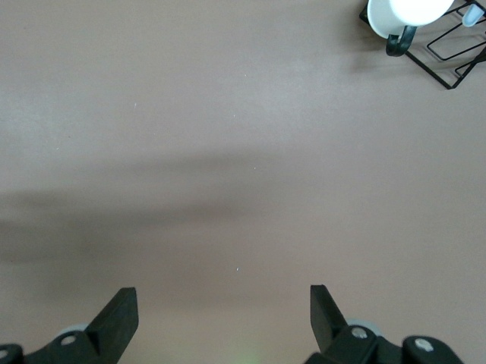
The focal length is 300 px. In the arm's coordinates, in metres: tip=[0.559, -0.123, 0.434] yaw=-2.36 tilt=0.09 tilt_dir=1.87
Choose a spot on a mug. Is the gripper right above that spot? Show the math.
Mug: pixel (393, 19)
Spot straight below the gripper: (246, 170)
Error right in the picture ≈ 0.213 m
Error up in the picture ≈ 0.233 m
Picture right, in the arm's axes = (cos(yaw), sin(yaw)) = (cos(-2.36), sin(-2.36)) = (-0.710, -0.704)
Picture up, in the arm's axes = (-sin(yaw), cos(yaw)) = (0.704, -0.710)
Move = error right × picture right + error up × picture up = 0.213 × (-0.710, -0.704) + 0.233 × (0.704, -0.710) = (0.013, -0.315) m
Goal = tip + move = (0.559, -0.123) + (0.013, -0.315) = (0.572, -0.438) m
Length of the move = √(0.013² + (-0.315)²) = 0.315 m
Lined up (within 0.02 m)? 0.315 ≥ 0.02, so no
